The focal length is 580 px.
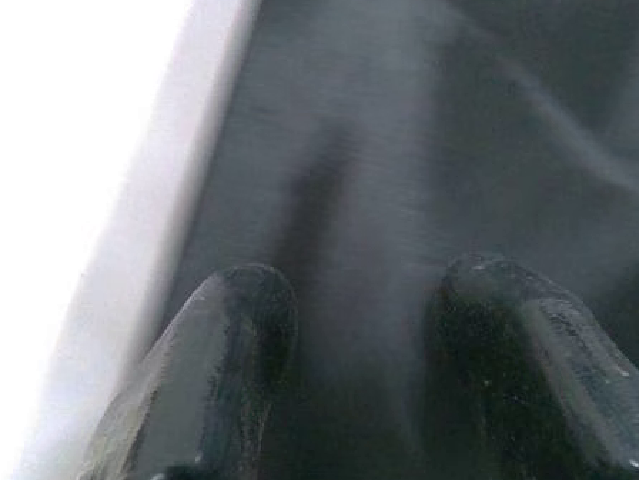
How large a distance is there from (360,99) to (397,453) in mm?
70

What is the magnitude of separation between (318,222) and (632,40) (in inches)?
3.12

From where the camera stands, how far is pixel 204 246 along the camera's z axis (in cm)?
10.7

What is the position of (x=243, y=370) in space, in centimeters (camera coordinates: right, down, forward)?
(-0.9, 1.5, 6.7)

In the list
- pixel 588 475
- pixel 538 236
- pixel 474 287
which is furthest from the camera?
pixel 538 236

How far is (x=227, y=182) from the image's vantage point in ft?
0.368

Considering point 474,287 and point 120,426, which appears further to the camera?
point 474,287

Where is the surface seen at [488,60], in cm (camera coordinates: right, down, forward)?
(3.7, -3.9, 12.6)

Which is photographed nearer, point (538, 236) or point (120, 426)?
point (120, 426)

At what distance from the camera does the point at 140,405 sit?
61mm

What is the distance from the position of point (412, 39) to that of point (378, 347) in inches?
2.71

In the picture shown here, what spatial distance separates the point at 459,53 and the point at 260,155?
0.165 feet

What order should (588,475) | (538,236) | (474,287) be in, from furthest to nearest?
(538,236), (474,287), (588,475)

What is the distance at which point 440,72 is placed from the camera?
126mm

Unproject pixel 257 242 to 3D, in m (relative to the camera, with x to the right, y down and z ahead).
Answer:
(-0.011, 0.000, 0.108)

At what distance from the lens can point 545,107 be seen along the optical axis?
12.5 centimetres

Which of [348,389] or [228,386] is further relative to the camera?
[348,389]

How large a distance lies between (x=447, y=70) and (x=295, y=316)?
0.065 meters

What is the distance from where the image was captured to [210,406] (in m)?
0.060

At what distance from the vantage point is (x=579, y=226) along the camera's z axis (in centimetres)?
11.5

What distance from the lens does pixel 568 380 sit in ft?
0.205

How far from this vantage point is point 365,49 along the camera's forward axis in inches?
4.93
